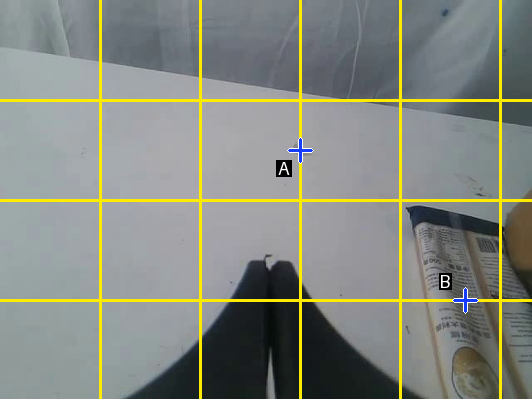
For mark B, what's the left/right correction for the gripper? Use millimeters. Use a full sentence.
The side-to-side move that centers the gripper on mark B is 150 mm right.
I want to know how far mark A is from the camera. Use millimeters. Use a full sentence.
The z-distance from the camera to mark A is 538 mm.
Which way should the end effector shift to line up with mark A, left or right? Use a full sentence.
In the photo, mark A is found to the right of the gripper.
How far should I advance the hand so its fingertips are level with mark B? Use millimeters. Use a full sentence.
The axial distance from the jaws to mark B is 161 mm.
